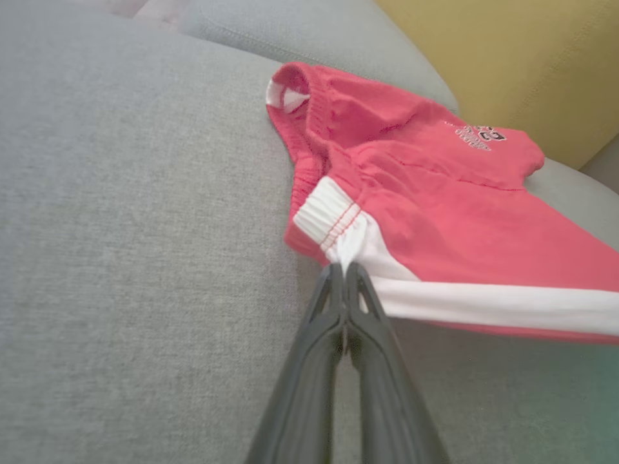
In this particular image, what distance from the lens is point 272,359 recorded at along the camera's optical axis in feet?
0.441

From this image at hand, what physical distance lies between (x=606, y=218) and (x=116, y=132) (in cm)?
52.4

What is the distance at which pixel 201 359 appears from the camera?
12.7cm

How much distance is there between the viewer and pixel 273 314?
0.482 ft

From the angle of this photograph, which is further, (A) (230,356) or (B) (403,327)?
(B) (403,327)

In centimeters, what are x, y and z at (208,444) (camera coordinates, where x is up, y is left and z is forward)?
(-7.6, 3.6, 11.1)

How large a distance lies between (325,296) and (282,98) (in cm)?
19.6

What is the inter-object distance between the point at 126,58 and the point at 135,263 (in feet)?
0.642

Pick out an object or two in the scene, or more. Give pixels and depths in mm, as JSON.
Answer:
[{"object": "yellow cushion", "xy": [543, 64], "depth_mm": 539}]

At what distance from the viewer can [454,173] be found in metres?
0.255

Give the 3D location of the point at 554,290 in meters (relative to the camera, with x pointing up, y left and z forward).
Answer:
(-0.024, -0.101, 0.118)

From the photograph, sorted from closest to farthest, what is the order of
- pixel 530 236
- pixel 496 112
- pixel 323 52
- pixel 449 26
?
1. pixel 530 236
2. pixel 323 52
3. pixel 496 112
4. pixel 449 26

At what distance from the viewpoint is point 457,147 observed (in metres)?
0.288

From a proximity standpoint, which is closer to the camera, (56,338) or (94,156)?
(56,338)

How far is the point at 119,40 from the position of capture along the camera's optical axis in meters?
0.277

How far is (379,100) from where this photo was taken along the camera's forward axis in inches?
9.89

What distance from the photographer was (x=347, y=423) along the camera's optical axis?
0.411ft

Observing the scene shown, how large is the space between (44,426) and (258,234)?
0.110 meters
